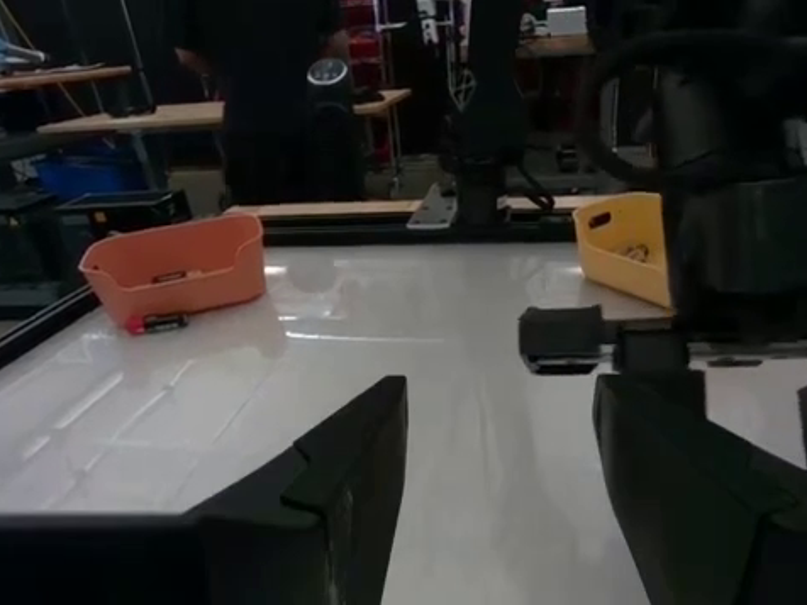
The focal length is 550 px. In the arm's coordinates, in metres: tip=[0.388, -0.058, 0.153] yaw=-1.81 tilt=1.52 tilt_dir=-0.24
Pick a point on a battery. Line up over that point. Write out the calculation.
Battery: pixel (163, 321)
Where the gripper would land: below the image
Error right in the image ≈ -0.263 m
Error up in the image ≈ 0.338 m
Image right, in the arm's axes = (cos(yaw), sin(yaw)) = (cos(-1.81), sin(-1.81)) = (-0.237, -0.972)
Image up, in the arm's axes = (-sin(yaw), cos(yaw)) = (0.972, -0.237)
Move = error right × image right + error up × image up = -0.263 × (-0.237, -0.972) + 0.338 × (0.972, -0.237) = (0.391, 0.176) m
Goal = tip + move = (0.388, -0.058) + (0.391, 0.176) = (0.779, 0.118) m
Length of the move = √(0.391² + 0.176²) = 0.429 m
Already lined up (within 0.02 m)? 0.429 ≥ 0.02, so no
